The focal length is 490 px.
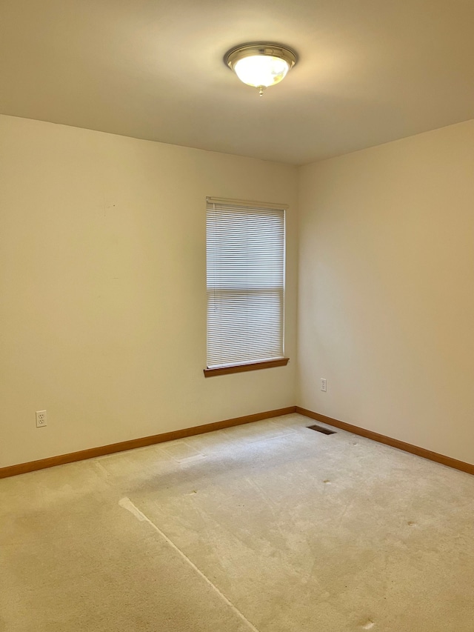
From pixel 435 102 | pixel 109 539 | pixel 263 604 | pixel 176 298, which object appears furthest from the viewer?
pixel 176 298

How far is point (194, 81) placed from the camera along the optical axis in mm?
2684

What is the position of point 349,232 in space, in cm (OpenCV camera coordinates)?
(99, -74, 433)

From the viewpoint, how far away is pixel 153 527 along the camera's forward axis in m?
2.68

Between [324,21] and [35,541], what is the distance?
2.83 meters

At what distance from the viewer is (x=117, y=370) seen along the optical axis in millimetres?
3836

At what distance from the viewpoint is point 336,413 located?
4535 mm

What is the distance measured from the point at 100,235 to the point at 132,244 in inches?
10.3

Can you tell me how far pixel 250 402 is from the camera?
4.63 meters

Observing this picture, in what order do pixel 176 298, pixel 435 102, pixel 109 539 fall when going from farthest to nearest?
1. pixel 176 298
2. pixel 435 102
3. pixel 109 539

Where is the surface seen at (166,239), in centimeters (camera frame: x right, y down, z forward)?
(-58, -62, 404)

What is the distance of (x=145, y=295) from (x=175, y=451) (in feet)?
4.11

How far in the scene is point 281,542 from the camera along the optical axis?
2.54 metres

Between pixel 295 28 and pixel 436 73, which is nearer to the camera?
pixel 295 28

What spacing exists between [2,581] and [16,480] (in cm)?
118

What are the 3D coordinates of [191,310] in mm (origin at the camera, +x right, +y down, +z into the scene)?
(-390, -51, 4215)

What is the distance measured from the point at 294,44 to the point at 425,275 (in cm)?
206

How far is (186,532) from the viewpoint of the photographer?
264 cm

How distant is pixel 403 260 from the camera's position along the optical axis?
387 cm

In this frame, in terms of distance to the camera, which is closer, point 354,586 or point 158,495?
point 354,586

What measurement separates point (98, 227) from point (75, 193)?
29cm

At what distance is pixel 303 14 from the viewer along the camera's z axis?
2.02m
